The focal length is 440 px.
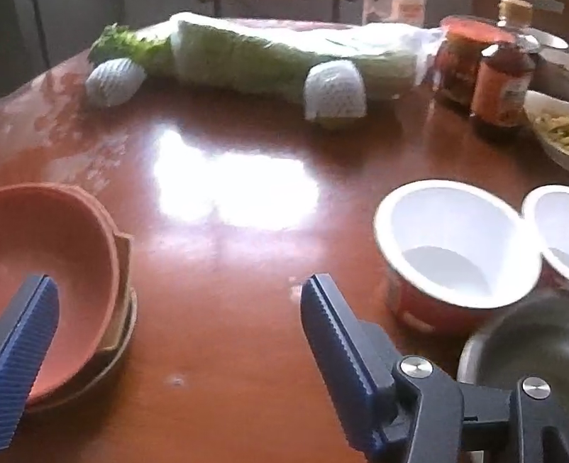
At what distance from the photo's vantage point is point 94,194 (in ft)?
1.125

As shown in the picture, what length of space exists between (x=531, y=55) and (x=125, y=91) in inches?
22.21

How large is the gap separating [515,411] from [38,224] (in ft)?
0.917

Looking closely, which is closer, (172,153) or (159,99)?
(172,153)

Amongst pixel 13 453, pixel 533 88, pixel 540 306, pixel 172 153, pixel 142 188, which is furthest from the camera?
pixel 533 88

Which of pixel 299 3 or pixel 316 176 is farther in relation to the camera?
pixel 299 3

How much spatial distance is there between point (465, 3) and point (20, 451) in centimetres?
161.4

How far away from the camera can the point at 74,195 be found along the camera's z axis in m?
0.259

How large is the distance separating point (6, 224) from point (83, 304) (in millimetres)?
86

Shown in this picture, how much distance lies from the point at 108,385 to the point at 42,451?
5.5 cm

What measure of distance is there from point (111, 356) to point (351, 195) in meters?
0.231

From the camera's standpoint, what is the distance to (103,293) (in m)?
0.226

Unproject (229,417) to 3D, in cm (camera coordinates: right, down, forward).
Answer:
(-2.4, 9.9, 21.7)

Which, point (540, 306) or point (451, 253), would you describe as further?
point (451, 253)

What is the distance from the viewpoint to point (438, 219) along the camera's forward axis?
0.297 meters

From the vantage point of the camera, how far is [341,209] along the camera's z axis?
1.149 ft

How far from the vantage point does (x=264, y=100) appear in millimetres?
486

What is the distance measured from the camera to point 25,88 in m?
0.500

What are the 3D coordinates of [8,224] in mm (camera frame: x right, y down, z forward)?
(-182, 0, 251)

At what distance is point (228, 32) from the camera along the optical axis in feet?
1.432

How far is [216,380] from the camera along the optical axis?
0.232 m

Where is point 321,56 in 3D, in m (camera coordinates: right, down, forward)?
(0.043, -0.179, 0.431)

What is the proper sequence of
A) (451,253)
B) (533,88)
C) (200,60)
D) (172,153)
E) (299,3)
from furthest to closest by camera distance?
(299,3) > (533,88) > (200,60) > (172,153) > (451,253)
